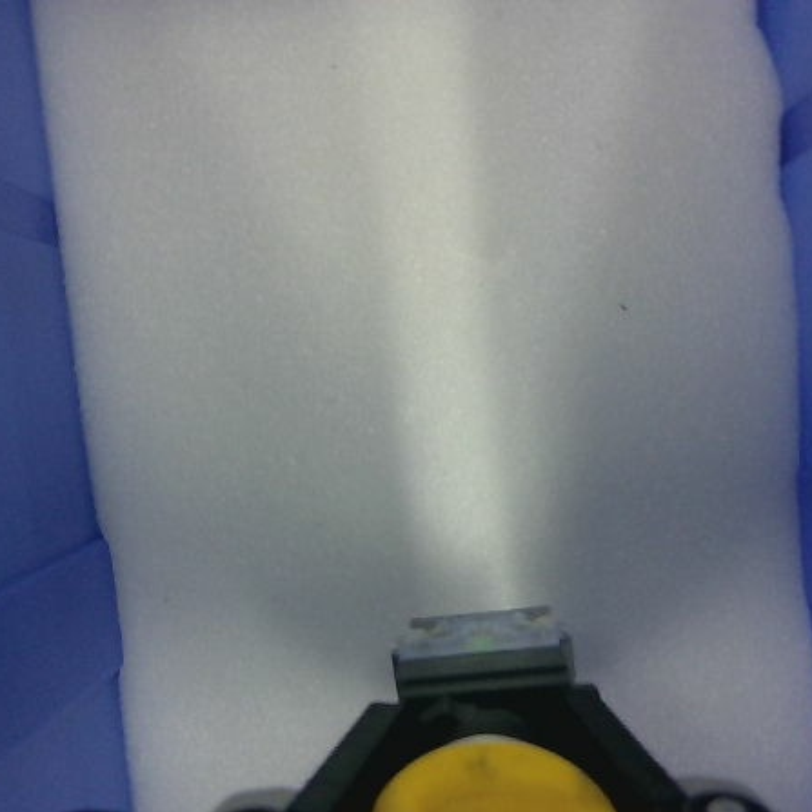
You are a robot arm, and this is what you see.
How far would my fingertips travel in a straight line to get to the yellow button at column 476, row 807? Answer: Approx. 41 millimetres
